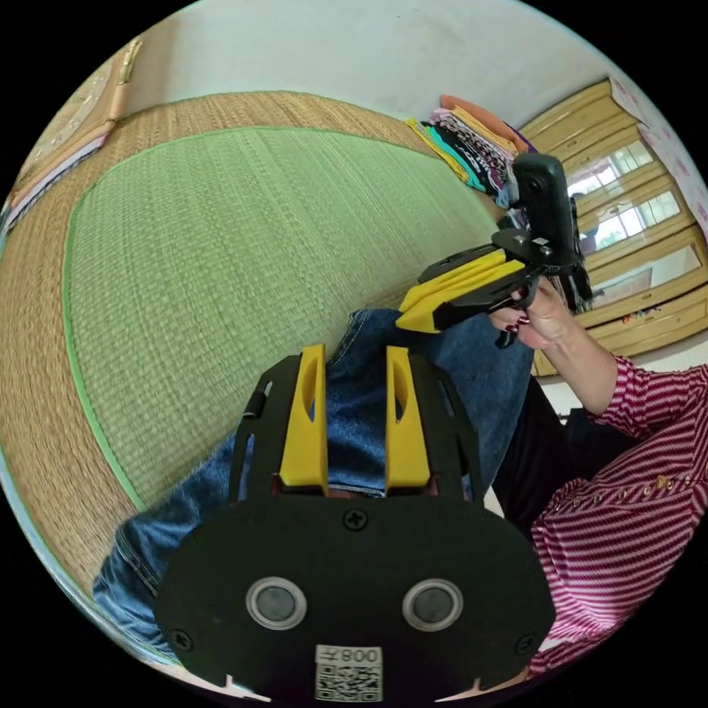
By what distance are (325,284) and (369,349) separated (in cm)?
10.2

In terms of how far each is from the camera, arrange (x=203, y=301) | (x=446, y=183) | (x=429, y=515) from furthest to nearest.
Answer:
(x=446, y=183), (x=203, y=301), (x=429, y=515)

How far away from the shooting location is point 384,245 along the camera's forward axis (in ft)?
1.000

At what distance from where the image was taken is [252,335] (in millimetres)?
192

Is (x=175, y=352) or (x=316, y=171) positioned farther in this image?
(x=316, y=171)

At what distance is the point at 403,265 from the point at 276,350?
0.749 ft

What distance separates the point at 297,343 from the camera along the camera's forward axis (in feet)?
0.693

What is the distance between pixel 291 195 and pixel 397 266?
0.605 ft

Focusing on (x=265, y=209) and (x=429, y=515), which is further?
(x=265, y=209)

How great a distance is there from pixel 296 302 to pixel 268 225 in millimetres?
107

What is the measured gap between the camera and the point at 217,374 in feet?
0.555

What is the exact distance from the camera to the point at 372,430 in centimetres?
18.6

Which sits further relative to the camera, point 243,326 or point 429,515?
point 243,326

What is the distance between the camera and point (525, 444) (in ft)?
1.132

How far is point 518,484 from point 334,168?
69.5 centimetres

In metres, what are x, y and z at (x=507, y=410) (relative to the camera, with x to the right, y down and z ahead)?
(0.278, 0.102, 0.328)

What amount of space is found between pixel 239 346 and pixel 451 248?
0.429 m

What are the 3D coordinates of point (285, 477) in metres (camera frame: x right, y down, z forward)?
(-0.023, 0.040, 0.063)

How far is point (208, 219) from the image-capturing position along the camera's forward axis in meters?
0.186

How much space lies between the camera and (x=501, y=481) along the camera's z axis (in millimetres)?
356

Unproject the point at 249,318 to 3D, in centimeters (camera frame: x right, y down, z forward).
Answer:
(-10.1, -3.5, 19.4)

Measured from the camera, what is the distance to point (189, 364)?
0.158m

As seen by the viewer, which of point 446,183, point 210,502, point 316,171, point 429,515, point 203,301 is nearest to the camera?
point 429,515
